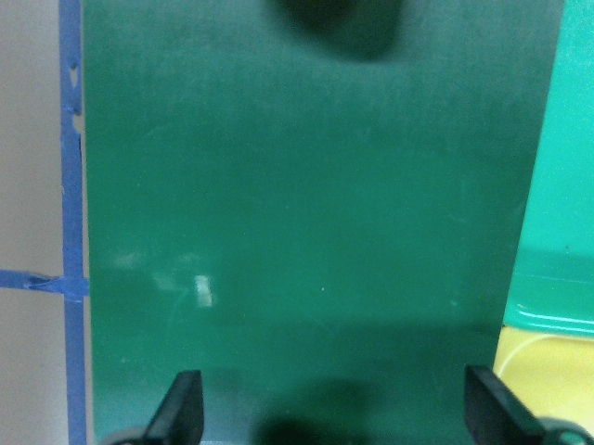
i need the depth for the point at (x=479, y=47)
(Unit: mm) The depth is 137 mm.
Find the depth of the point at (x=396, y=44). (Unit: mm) Somewhere near 137 mm.
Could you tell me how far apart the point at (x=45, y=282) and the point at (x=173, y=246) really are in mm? 119 mm
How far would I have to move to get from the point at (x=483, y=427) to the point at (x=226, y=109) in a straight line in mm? The distance is about 128 mm.
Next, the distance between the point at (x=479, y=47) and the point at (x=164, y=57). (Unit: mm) 100 mm
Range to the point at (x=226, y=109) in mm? It's roughly 140 mm from the lens.
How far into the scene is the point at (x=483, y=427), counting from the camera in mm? 131 mm, roughly.
